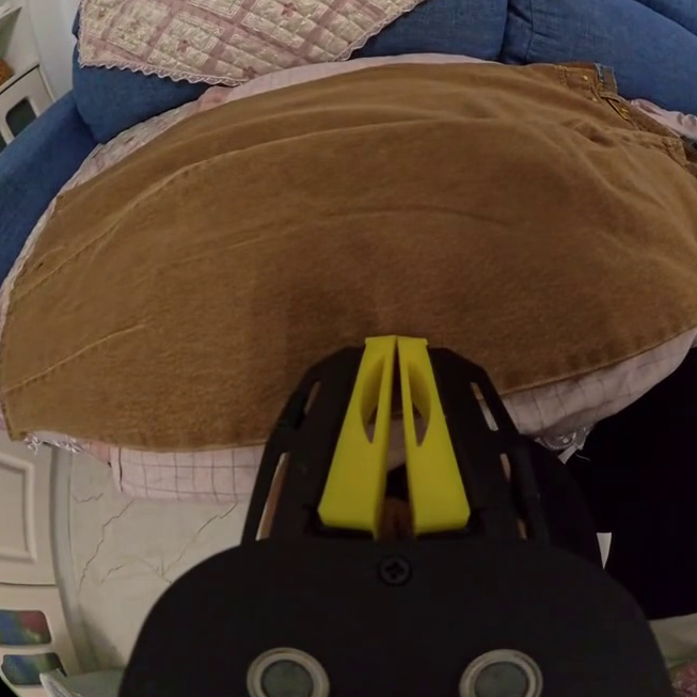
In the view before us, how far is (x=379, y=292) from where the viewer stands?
0.454ft

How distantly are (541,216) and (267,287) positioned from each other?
0.161m

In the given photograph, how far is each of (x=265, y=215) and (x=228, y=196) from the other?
0.115 feet

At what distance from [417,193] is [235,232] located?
0.107 m

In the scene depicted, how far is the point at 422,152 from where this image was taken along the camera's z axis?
0.162m

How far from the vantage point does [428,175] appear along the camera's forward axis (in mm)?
158

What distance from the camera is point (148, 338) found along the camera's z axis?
0.151 m

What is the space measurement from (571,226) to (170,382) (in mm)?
240

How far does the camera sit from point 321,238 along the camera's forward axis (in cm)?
15.3

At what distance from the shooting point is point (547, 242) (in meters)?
0.138

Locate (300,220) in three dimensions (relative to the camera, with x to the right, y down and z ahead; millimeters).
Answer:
(-28, -70, 159)

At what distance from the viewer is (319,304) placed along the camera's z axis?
141mm

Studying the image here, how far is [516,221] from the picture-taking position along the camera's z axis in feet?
0.473

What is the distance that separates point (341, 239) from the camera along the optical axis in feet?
0.495

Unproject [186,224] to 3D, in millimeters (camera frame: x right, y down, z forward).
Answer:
(-108, -78, 174)

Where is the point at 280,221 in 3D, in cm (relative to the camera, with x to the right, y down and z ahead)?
(-4.0, -7.1, 16.1)

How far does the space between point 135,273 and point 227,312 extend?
0.287 feet

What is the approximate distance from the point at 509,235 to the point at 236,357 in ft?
0.506
